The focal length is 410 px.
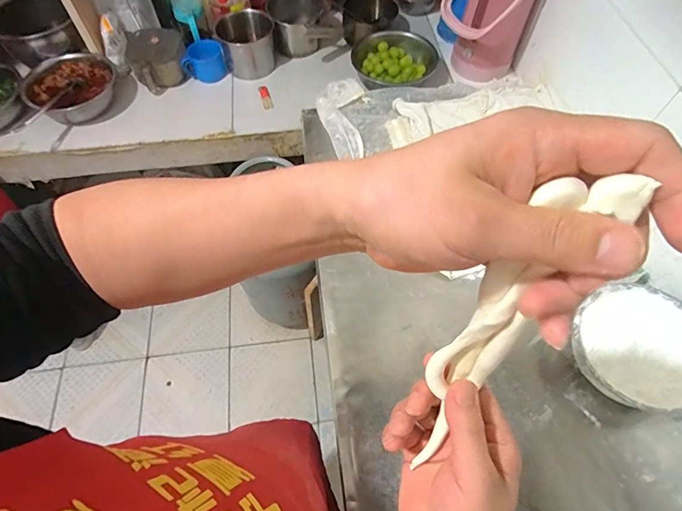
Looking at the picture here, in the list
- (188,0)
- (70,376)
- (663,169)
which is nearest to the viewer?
(663,169)

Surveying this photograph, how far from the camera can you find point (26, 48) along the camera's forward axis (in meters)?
1.067

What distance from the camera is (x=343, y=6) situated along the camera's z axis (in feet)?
4.064

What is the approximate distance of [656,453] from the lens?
61.4cm

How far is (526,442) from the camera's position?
2.063ft

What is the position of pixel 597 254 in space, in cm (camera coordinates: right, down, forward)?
(9.3, 0.0, 14.9)

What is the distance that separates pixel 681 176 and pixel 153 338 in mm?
1652

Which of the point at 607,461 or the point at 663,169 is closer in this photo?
the point at 663,169

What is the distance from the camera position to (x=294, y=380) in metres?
1.482

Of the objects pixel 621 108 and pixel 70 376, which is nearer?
pixel 621 108

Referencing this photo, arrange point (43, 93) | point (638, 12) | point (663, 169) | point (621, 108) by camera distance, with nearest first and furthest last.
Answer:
1. point (663, 169)
2. point (638, 12)
3. point (621, 108)
4. point (43, 93)

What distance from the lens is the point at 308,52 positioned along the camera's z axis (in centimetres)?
120.3

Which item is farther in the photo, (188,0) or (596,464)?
(188,0)

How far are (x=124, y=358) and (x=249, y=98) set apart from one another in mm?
1043

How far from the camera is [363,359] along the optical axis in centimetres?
70.4

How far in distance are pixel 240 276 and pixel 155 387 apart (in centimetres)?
140.4

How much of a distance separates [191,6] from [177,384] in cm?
122.2

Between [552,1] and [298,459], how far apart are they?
44.03 inches

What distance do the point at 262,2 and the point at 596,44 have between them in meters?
0.921

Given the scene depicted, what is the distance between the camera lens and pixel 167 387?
4.772 ft

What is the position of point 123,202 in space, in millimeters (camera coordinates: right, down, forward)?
(-137, -33, 254)

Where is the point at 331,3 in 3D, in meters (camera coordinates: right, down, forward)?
(-0.031, -0.770, 1.250)

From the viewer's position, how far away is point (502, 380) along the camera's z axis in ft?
2.255
